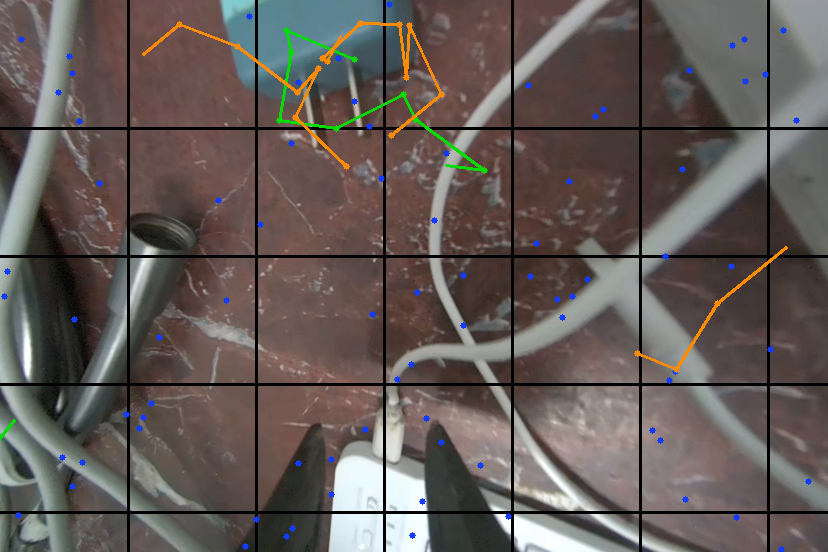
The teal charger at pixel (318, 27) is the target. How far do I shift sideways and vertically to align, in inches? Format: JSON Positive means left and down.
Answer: {"left_in": 0.5, "down_in": -3.8}
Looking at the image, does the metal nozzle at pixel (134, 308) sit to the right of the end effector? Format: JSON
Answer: {"answer": false}
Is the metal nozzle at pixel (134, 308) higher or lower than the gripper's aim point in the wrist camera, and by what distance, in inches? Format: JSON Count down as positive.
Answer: {"down_in": -0.6}
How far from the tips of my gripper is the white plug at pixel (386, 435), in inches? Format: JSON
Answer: {"answer_in": 0.8}
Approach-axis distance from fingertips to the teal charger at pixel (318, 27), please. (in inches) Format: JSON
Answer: {"answer_in": 0.8}
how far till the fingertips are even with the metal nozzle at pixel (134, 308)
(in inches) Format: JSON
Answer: {"answer_in": 1.5}
